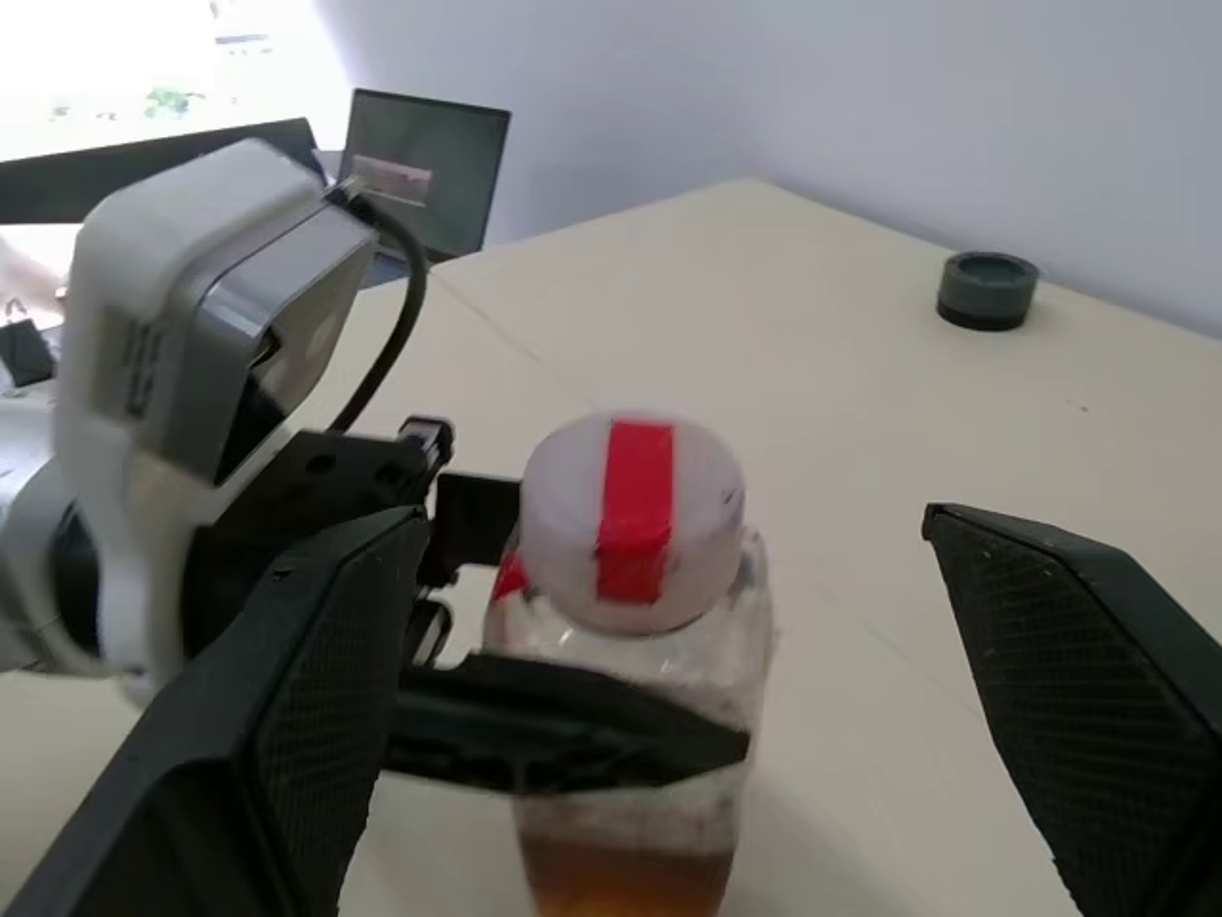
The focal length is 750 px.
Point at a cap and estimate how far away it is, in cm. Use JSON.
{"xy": [634, 497], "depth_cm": 11.5}
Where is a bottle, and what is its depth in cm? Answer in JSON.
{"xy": [634, 572], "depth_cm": 11.2}
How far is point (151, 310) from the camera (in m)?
0.10
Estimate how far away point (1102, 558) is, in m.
0.08
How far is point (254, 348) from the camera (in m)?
0.10
